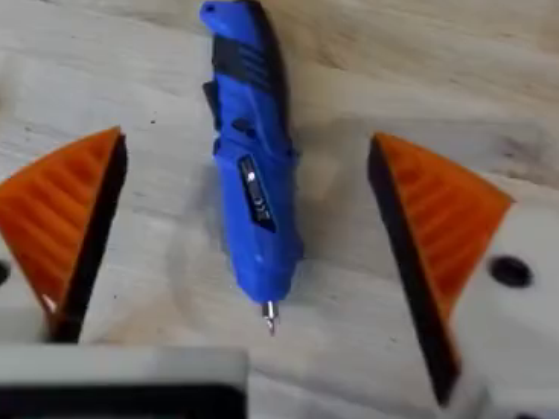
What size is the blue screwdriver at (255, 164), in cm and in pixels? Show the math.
Actual span ≈ 21.7 cm
Endpoints: (232, 0), (278, 315)
Span in pixels = √((278 - 232)² + (315 - 0)²) = 318 px
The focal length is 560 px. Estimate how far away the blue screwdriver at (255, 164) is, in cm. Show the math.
Depth = focal length · actual span / span in pixels = 560 · 21.7 / 318 = 38.2 cm
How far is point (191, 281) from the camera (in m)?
0.40
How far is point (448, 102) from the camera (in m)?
0.40
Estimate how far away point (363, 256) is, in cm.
39.4
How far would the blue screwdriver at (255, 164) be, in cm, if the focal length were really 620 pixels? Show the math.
Depth = focal length · actual span / span in pixels = 620 · 21.7 / 318 = 42.3 cm
